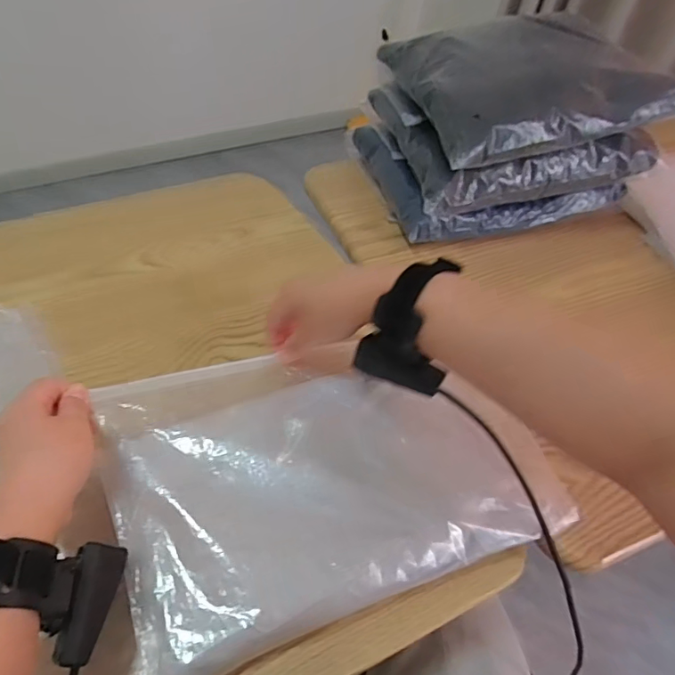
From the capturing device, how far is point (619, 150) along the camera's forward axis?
24.03 inches

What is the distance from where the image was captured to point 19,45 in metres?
1.725

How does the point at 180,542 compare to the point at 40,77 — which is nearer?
the point at 180,542

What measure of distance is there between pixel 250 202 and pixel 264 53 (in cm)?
166.3

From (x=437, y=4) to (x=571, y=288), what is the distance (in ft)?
4.946

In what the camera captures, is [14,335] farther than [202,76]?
No

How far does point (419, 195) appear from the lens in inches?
23.63

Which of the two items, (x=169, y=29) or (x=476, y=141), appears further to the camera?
(x=169, y=29)

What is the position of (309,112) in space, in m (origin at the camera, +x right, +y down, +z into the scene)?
(-0.120, -0.917, 2.147)

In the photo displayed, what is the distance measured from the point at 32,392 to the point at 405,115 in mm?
508

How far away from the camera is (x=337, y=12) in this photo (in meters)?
1.956

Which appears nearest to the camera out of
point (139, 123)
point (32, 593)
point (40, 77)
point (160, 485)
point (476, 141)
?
point (32, 593)

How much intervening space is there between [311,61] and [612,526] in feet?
6.762

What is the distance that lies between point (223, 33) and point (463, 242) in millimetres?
1748

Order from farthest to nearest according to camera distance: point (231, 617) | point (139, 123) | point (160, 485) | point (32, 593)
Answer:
point (139, 123) → point (160, 485) → point (231, 617) → point (32, 593)

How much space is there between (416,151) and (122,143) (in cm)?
177.5

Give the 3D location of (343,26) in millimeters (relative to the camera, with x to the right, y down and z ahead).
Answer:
(17, -1155, 1985)

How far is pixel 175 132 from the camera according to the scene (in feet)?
6.771

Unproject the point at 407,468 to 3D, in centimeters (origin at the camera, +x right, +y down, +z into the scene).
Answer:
(5.6, 10.7, 40.2)

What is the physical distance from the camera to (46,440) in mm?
296

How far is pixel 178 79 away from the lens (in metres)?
1.989

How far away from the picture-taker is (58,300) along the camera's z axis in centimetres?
50.9

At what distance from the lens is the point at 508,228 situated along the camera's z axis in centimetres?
65.1
